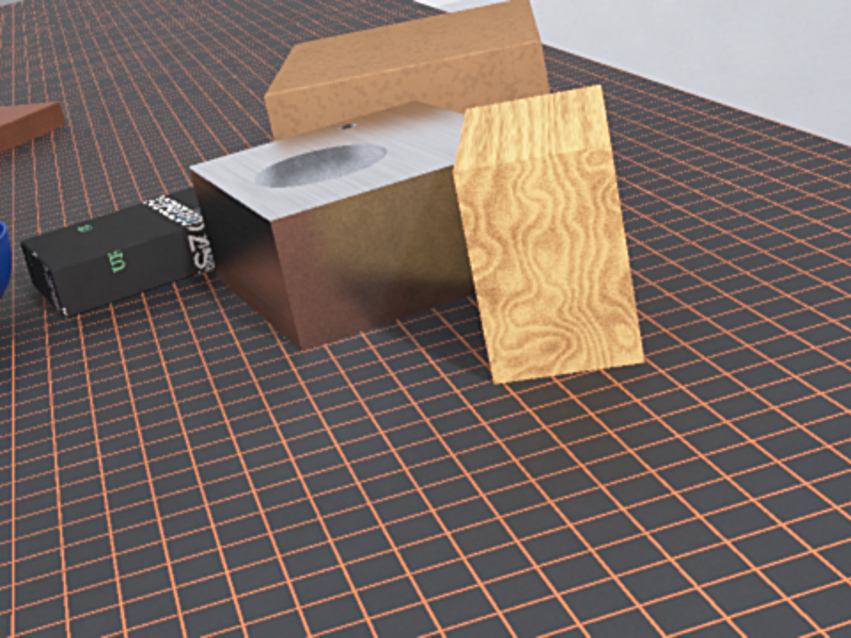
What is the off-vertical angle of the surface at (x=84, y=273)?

0°

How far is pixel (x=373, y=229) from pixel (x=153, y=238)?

12.8 centimeters

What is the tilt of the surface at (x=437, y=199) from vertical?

0°

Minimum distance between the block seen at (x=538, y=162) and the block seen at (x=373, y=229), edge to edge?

0.8 centimeters

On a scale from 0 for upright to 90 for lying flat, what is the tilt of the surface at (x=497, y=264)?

0°

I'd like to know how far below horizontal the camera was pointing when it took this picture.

20°

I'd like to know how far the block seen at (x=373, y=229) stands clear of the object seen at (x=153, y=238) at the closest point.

1.2 centimeters

